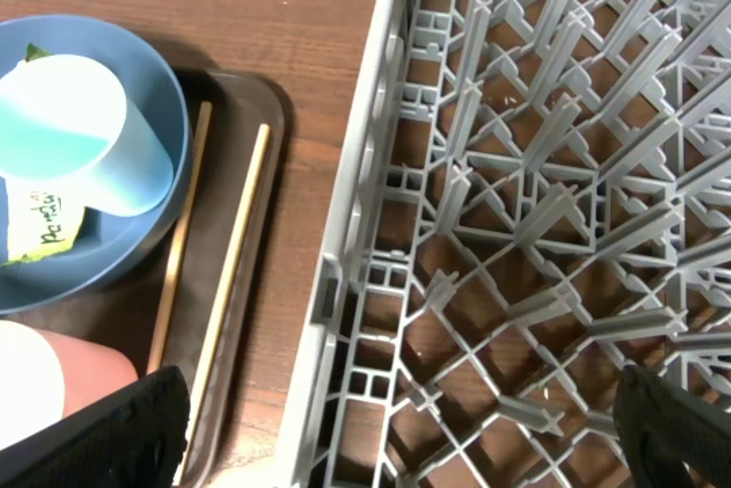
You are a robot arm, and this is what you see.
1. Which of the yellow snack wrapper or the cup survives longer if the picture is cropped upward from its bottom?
the cup
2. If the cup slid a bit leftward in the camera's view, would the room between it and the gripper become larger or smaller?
larger
